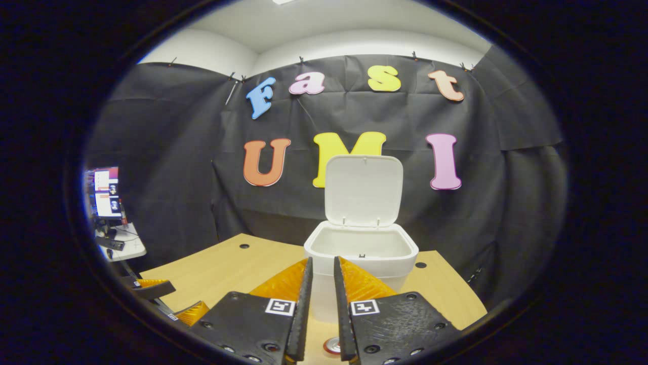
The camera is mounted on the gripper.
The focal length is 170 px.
Input: camera to pixel column 395, row 251 distance pls
A rough figure will do.
Output: Approximately 35 centimetres.
Input: Estimate the depth separation of pixel column 290, row 112 relative to pixel column 426, row 186. A rough figure will do.
Output: 19 centimetres, approximately.
Input: Need depth of pixel column 408, row 88 from the camera. A rough figure will do.
Output: Maybe 65 centimetres.
Input: Estimate the camera's range to pixel column 418, row 96. A rough figure will do.
Output: 63 centimetres from the camera.
Input: Find the real distance, not the image one, between pixel column 305, row 89 and pixel column 408, row 88. A rough figure will do.
Output: Looks like 61 centimetres.
